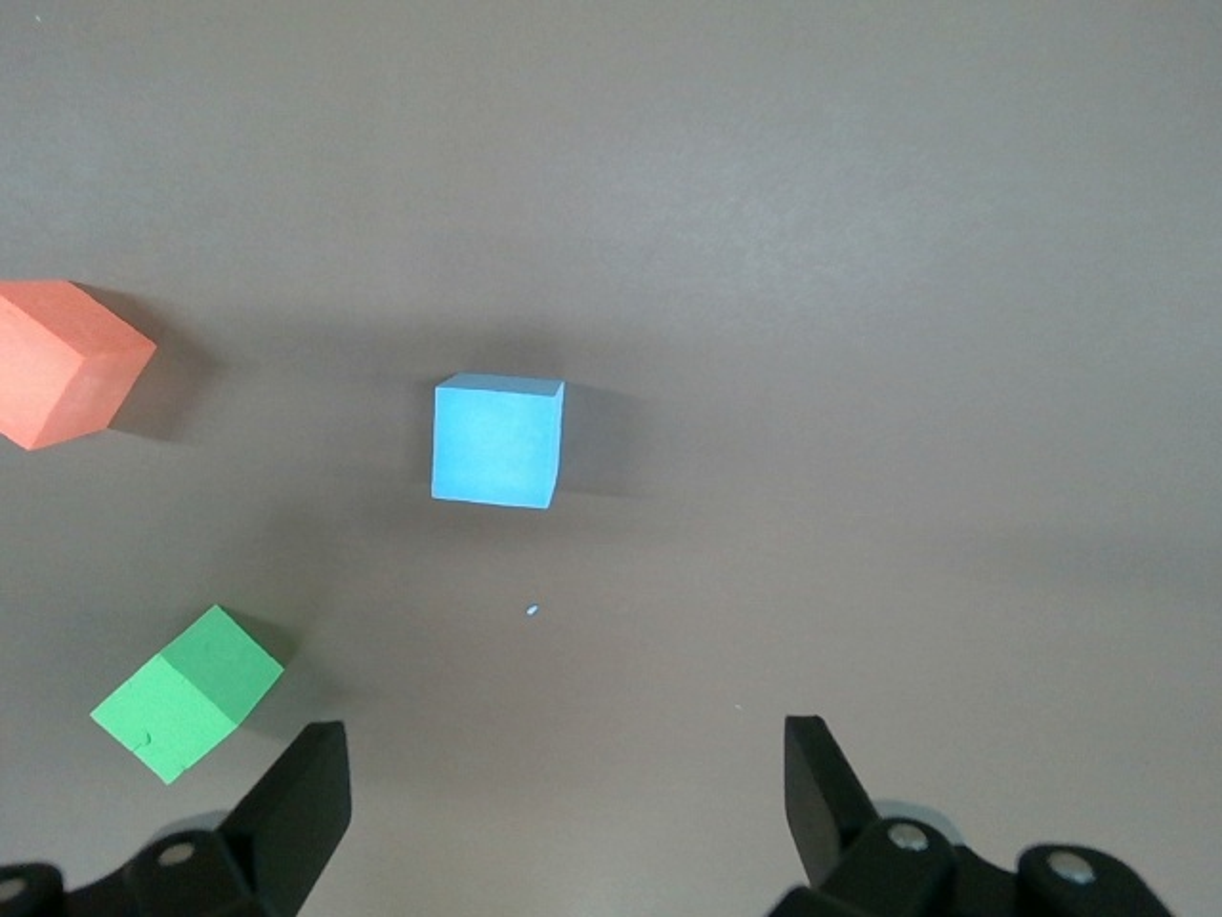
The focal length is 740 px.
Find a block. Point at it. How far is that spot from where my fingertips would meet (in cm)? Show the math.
Where the fingertips would meet: pixel (566, 730), depth: about 16.4 cm
Block: pixel (73, 358), depth: about 36.3 cm
Forward = object depth - fingertip depth = 36.3 - 16.4 = 19.9 cm
Right of the fingertips: about -25.8 cm
Down from the fingertips: about -11.1 cm
Straight-line distance = sqrt(forward^2 + right^2 + down^2) = sqrt(19.9^2 + (-25.8)^2 + (-11.1)^2) = 34.4 cm
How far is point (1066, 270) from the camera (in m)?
0.405
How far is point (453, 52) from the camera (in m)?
0.382
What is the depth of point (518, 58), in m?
0.382
